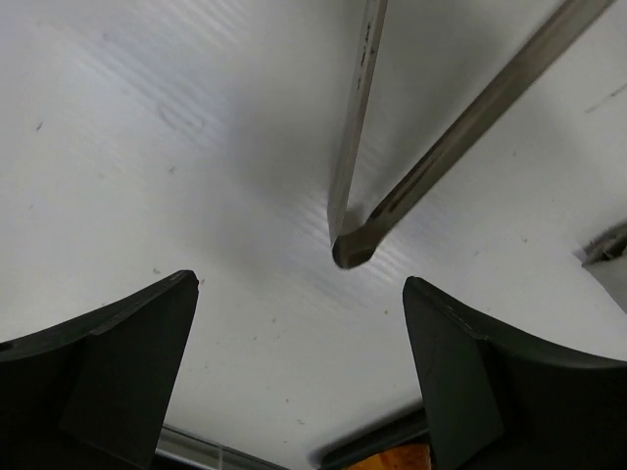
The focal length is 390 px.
camera to the point at (484,355) distance pls -> I'd say 79 millimetres.
How far does the point at (469,38) lie from the point of view of this shot? -> It's roughly 140 millimetres from the lens.
Tell me how far into the scene the point at (338,41) sits, measured from the camera. -> 142 millimetres, roughly.
What's the depth of the point at (278,91) in this frame? -> Approximately 153 millimetres.
What depth would a depth sensor at the camera report for the point at (108,20)? -> Depth: 138 millimetres.
Which of the point at (337,117) and the point at (243,218) is at the front, depth-wise? -> The point at (337,117), it seems.
Based on this photo, what's the distance between the point at (337,117) and the point at (338,41)? -> The distance is about 29 millimetres.
